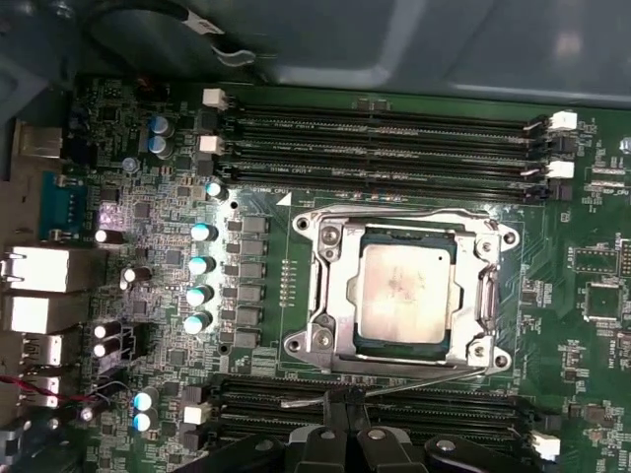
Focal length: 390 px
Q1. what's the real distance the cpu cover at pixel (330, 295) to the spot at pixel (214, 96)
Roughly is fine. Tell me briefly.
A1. Roughly 10 cm in a straight line.

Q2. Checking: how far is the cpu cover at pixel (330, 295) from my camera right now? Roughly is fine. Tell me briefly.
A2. Somewhere near 17 cm.

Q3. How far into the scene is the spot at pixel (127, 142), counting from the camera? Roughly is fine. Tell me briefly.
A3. Estimated at 18 cm.

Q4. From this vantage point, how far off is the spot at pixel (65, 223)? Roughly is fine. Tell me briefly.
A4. About 17 cm.

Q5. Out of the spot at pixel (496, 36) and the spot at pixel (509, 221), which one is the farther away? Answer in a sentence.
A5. The farther one is the spot at pixel (509, 221).

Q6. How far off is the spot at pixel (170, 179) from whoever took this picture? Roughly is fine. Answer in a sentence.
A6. I'd estimate 18 cm.

